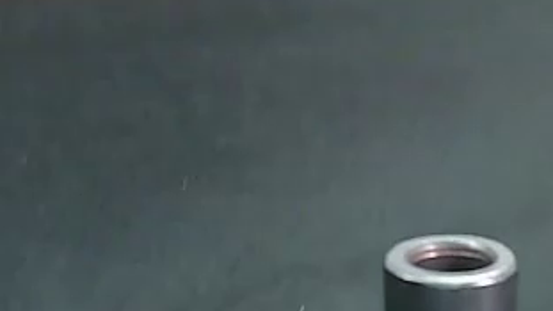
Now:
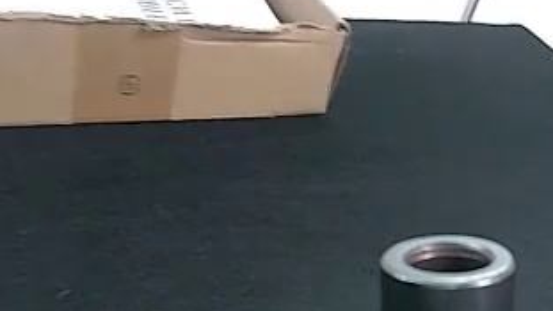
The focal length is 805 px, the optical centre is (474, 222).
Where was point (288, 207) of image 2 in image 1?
[255, 75]
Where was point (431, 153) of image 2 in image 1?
[407, 16]
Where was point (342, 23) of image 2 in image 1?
out of view
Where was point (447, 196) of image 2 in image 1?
[424, 60]
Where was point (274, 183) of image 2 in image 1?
[239, 51]
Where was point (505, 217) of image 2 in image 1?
[487, 81]
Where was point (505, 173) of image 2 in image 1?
[487, 35]
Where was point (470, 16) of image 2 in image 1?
out of view
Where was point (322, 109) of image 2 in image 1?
out of view
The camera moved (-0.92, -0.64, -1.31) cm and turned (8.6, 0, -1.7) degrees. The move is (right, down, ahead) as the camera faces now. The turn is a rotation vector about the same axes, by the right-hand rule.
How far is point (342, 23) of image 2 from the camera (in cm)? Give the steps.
Same point in image 1: out of view, so can't triangulate
Estimated depth ≈ 41.3 cm
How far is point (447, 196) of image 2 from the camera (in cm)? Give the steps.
Same point in image 1: (424, 60)
Lens distortion: small
Without the rotation = (424, 60) rotated by (-8.6, 0, 1.7) degrees = (428, 182)
Disparity in x = 428 − 447 = -19 px
Pixels from centre = 428 − 474 = -46 px
Depth = (focal length × move right − pixels from centre × move ahead) ÷ disparity = (805 × (-0.92) − (-46) × (-1.31)) ÷ (-19) = (-740.6 − 60.26) ÷ (-19) = -800.86 ÷ (-19) = 42.2 cm
